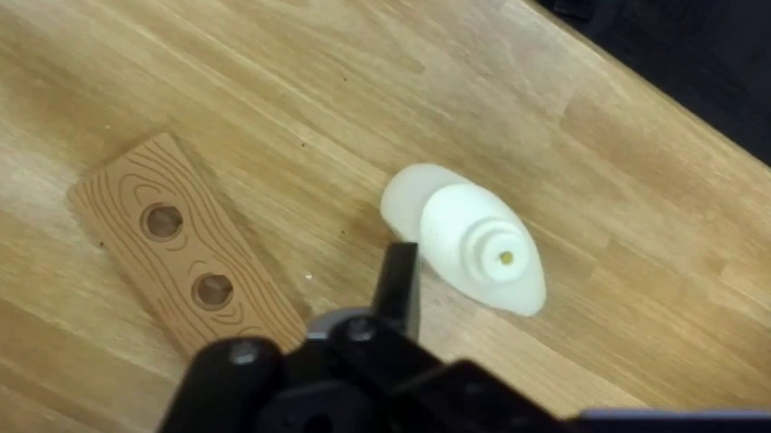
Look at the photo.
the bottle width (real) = 2.9cm.
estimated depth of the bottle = 18.6cm.
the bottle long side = 7.0cm.
